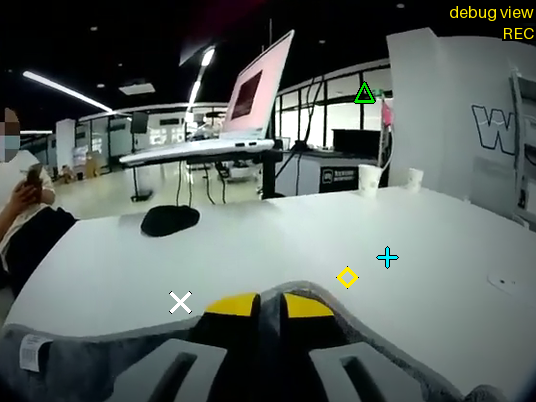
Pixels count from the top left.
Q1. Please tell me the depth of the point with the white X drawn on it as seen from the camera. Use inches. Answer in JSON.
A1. {"answer_in": 5.9}

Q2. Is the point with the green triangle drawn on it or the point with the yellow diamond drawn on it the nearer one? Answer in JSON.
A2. {"answer": "point with the yellow diamond drawn on it"}

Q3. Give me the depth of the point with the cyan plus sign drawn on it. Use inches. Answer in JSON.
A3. {"answer_in": 9.0}

